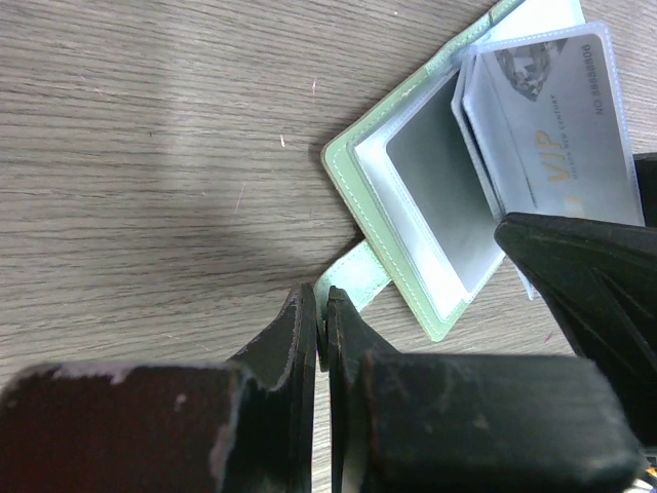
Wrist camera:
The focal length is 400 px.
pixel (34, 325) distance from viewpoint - 12 cm
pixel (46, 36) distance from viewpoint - 10 cm
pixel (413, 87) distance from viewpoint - 16 cm
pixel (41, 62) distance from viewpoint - 11 cm
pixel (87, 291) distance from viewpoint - 12 cm
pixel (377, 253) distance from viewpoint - 17 cm
